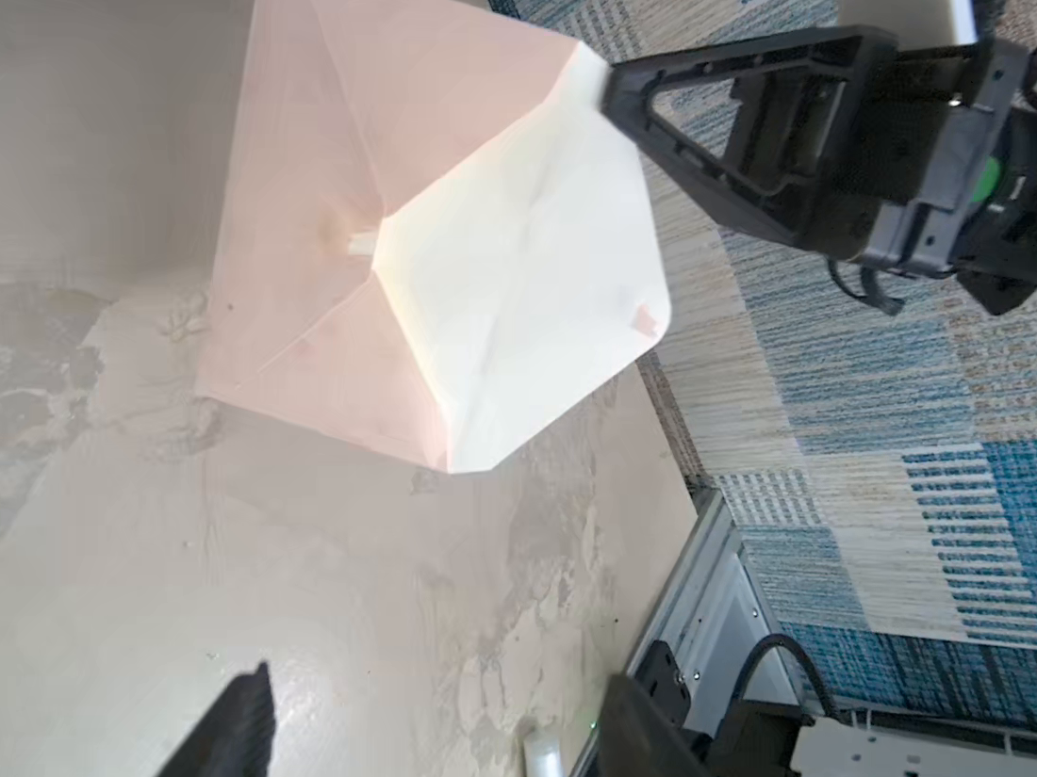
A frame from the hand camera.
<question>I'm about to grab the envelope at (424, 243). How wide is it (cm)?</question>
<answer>17.4 centimeters</answer>
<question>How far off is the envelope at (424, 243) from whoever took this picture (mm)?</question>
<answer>219 millimeters</answer>
